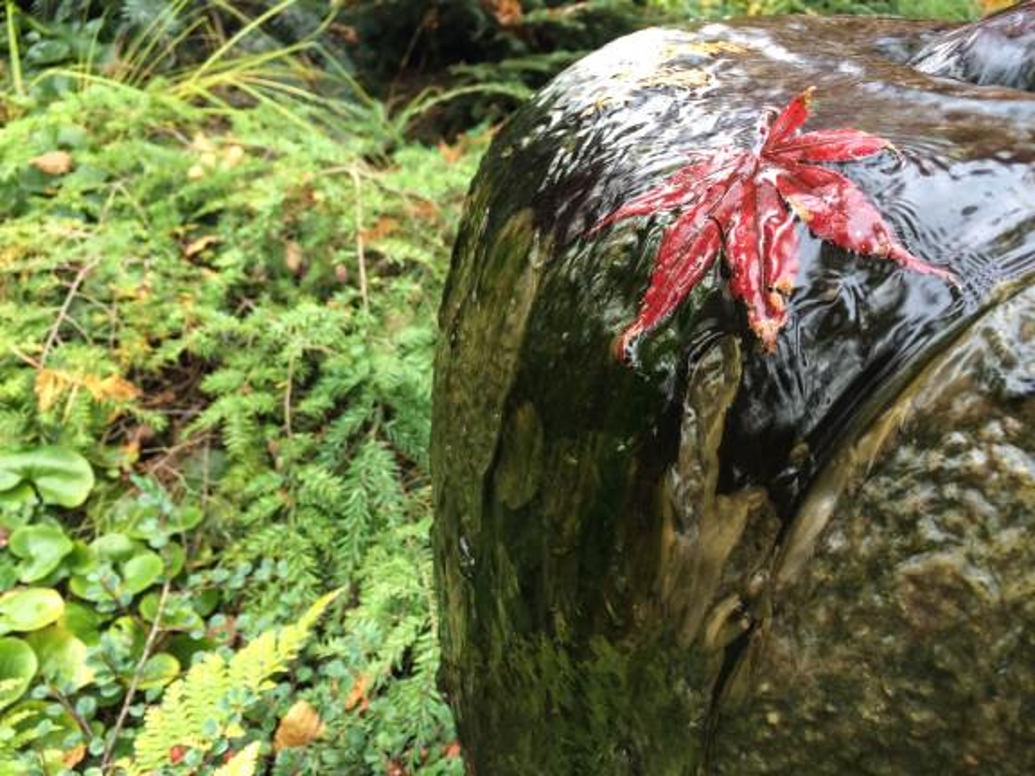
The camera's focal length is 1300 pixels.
the surface at (721, 272) depth estimate = 0.350m
the round green leaf at pixel (61, 658) camera depth = 0.574m
measured depth of the surface at (676, 629) = 0.359m
range to the surface at (665, 593) = 0.360m
camera-to-surface at (541, 433) distance = 0.391m
